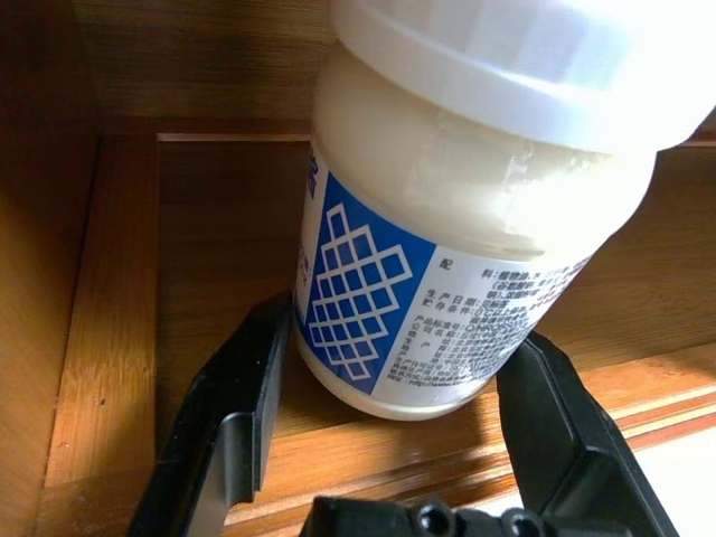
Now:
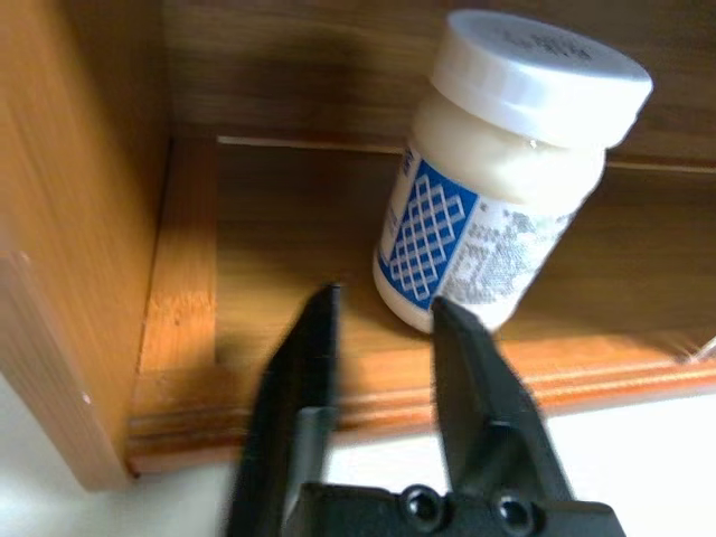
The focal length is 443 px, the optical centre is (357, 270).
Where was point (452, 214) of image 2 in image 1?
moved
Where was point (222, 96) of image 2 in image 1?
[158, 83]
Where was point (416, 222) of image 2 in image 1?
moved
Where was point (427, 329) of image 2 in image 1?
hidden
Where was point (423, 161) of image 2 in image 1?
moved
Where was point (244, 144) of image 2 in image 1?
[192, 142]
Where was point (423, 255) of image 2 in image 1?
moved
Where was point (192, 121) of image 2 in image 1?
[124, 115]
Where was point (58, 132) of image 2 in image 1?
out of view
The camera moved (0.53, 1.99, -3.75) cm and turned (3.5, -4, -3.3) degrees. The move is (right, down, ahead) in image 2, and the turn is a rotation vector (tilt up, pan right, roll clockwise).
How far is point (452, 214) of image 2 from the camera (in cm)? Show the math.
Same point in image 1: it moved, so can't triangulate
Depth ≈ 12.9 cm
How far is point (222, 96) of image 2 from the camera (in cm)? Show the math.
Same point in image 1: (158, 83)
Lens distortion: small
With the camera's turn undone = (158, 83) rotated by (-3.5, 4, 3.3) degrees = (208, 109)
Shift in x = 208 - 222 = -14 px
Pixels from centre = 208 - 357 = -149 px
Depth = (focal length × move right - pixels from centre × move ahead) / shift = (443 × 0.53 - (-149) × (-3.75)) / (-14) = (234.79 - 558.75) / (-14) = -323.96 / (-14) = 23.1 cm
